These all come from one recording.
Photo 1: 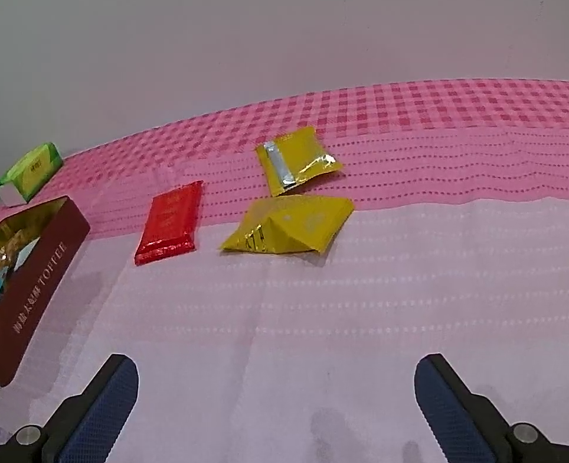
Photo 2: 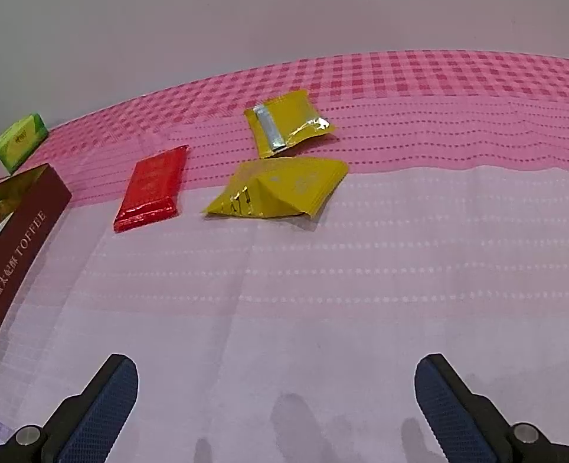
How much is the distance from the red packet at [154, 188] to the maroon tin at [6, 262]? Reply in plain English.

Going straight from the red packet at [154, 188] to the maroon tin at [6, 262] covers 7 in.

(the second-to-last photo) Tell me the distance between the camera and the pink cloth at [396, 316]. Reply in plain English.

The distance from the camera to the pink cloth at [396, 316] is 9 in.

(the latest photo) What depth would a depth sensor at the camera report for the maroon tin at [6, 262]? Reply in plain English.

The z-distance from the camera to the maroon tin at [6, 262] is 11 in.

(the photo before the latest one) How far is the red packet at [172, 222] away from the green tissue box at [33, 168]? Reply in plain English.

The green tissue box at [33, 168] lies at a distance from the red packet at [172, 222] of about 19 in.

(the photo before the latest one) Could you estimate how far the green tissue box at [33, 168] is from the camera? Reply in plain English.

The distance between the lens and the green tissue box at [33, 168] is 23 in.

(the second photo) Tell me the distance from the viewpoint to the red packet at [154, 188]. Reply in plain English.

The red packet at [154, 188] appears at a camera distance of 12 in.

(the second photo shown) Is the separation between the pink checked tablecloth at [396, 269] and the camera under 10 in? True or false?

True.

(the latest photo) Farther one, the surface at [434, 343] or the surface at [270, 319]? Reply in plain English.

Between the surface at [270, 319] and the surface at [434, 343], the one that lies farther from the camera is the surface at [270, 319].

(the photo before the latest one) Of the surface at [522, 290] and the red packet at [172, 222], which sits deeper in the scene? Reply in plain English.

From the camera's viewpoint, the farther of the surface at [522, 290] and the red packet at [172, 222] is the red packet at [172, 222].

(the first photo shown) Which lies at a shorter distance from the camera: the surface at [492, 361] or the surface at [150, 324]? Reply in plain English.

Comparing the surface at [492, 361] and the surface at [150, 324], the smaller distance from the camera belongs to the surface at [492, 361].

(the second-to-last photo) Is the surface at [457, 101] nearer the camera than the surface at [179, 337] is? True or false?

False.

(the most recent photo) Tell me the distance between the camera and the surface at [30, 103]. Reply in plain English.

Relative to the camera, the surface at [30, 103] sits at a depth of 24 in.

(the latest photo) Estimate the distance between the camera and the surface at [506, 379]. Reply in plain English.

From where the picture was taken, the surface at [506, 379] is about 6 in away.

